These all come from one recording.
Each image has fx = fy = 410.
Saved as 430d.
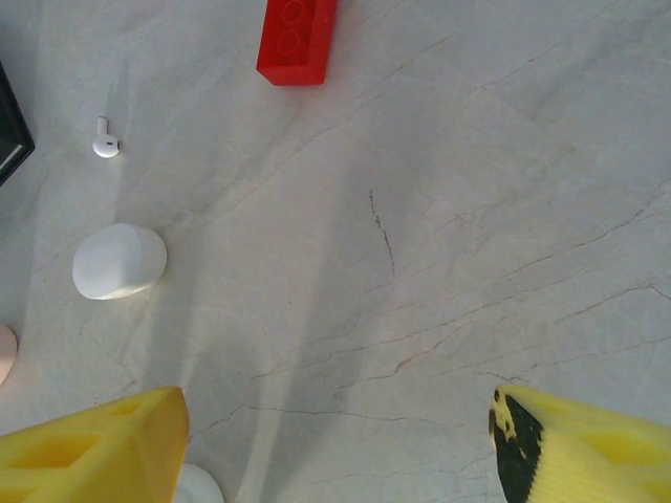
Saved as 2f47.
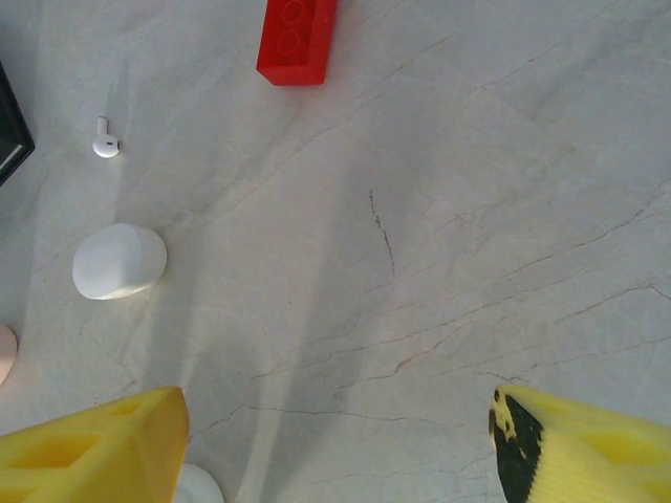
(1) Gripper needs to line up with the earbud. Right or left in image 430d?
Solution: left
